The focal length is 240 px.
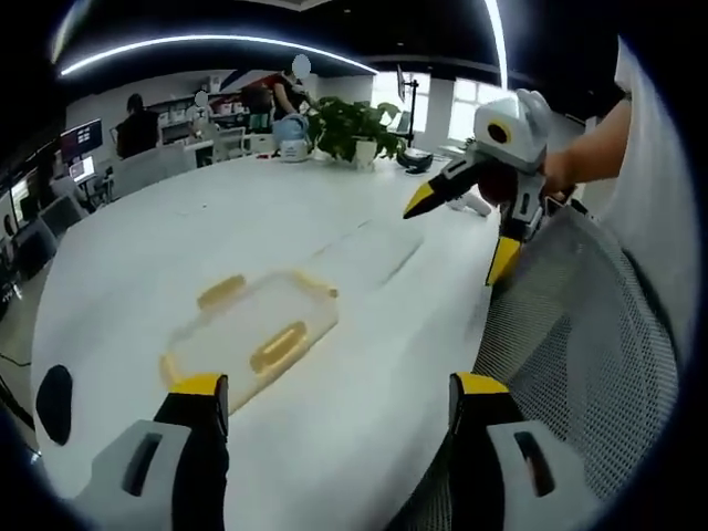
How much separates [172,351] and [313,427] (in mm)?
160

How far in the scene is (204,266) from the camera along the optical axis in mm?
292

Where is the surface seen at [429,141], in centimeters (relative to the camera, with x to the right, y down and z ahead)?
(180.7, -285.7, 450.7)

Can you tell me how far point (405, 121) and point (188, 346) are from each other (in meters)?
2.535

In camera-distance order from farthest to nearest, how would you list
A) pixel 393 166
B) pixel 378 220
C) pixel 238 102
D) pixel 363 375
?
pixel 238 102 → pixel 393 166 → pixel 378 220 → pixel 363 375

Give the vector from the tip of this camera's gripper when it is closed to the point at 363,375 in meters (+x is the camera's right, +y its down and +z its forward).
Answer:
(0.015, 0.043, 0.064)

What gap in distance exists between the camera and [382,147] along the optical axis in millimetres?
769

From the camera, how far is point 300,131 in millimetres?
824

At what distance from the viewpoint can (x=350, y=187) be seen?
24.22 inches

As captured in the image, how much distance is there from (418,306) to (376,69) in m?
6.292

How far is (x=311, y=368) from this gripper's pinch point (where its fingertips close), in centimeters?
8.2

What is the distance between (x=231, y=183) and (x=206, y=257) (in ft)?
1.433

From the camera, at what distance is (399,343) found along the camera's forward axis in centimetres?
22.0

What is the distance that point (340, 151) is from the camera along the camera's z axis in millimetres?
785

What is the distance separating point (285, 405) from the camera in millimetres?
159

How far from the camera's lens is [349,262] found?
326 millimetres

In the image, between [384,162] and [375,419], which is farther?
[384,162]

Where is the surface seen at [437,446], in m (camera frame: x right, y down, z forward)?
(0.069, 0.139, 0.134)

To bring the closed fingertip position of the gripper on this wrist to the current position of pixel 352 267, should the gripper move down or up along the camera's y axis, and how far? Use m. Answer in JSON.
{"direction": "up", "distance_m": 0.051}

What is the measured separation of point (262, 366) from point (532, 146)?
0.317 metres

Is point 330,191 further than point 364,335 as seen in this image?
Yes

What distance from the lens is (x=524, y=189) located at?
0.615 ft

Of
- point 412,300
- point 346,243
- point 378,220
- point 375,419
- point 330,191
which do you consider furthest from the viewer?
point 330,191

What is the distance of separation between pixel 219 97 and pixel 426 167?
4647 mm

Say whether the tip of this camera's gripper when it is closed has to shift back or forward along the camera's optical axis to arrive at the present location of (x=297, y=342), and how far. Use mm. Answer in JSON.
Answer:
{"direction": "forward", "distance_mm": 67}

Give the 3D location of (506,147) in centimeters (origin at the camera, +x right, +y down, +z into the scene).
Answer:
(15.8, -12.1, 17.4)

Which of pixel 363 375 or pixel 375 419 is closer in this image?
pixel 375 419
